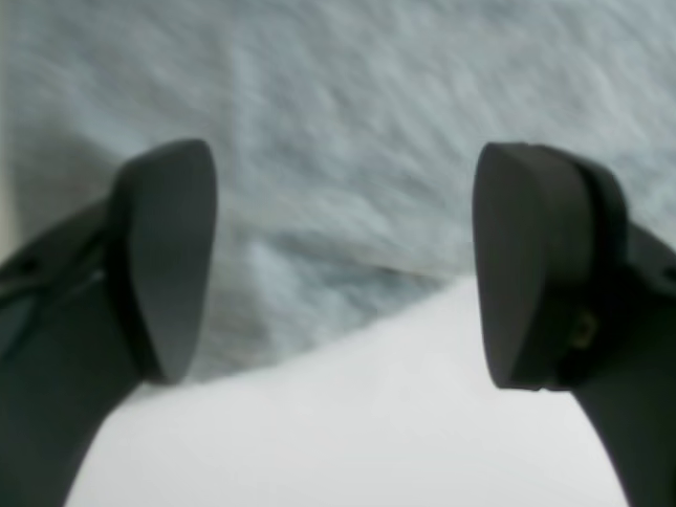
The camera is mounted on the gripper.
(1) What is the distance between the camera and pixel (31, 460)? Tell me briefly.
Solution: The camera is 7.6 centimetres from pixel (31, 460).
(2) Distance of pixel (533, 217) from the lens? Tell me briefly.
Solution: Maybe 8.5 centimetres.
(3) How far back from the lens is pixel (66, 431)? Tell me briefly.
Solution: 8.2 centimetres.
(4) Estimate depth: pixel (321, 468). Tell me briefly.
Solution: The depth is 17.7 centimetres.
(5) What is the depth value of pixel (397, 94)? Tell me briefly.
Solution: Approximately 20.2 centimetres.
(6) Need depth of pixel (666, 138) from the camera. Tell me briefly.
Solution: Depth: 21.6 centimetres.
